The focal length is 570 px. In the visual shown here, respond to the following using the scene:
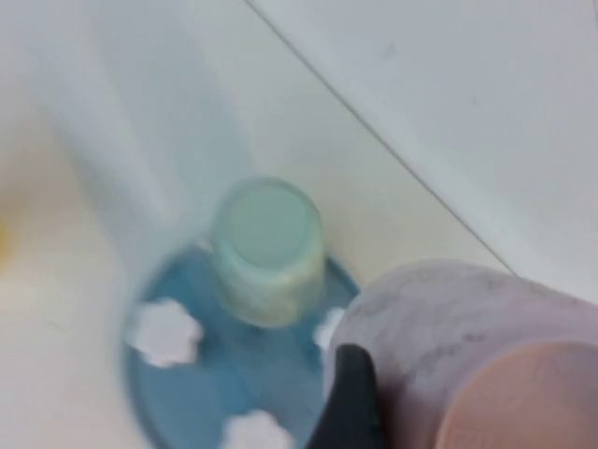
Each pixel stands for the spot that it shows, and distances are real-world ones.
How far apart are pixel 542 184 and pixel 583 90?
0.349 feet

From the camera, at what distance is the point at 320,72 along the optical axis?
495 mm

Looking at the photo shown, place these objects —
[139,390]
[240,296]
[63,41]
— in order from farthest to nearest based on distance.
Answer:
[63,41]
[139,390]
[240,296]

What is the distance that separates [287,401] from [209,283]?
0.106 m

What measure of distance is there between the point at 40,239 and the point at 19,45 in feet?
0.567

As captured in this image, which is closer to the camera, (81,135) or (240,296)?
(240,296)

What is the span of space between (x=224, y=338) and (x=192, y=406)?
5.3 cm

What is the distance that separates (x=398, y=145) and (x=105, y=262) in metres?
0.259

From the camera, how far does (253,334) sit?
1.412 ft

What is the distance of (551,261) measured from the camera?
470 millimetres

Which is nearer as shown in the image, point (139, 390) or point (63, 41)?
point (139, 390)

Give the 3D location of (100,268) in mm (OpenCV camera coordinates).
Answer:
(-151, 25, 437)

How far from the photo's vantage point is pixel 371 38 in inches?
20.09

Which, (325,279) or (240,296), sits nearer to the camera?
(240,296)

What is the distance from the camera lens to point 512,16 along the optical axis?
53.5cm

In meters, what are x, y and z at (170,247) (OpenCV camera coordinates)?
(-0.100, 0.008, 0.445)

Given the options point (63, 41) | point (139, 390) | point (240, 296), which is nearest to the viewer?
point (240, 296)

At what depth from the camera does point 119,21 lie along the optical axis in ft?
1.623

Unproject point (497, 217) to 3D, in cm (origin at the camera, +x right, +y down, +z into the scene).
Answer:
(16.8, -1.6, 47.8)

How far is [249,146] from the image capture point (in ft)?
1.557

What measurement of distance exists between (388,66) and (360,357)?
1.439ft

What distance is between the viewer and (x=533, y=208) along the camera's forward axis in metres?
0.483

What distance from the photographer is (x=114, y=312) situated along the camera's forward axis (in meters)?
0.428
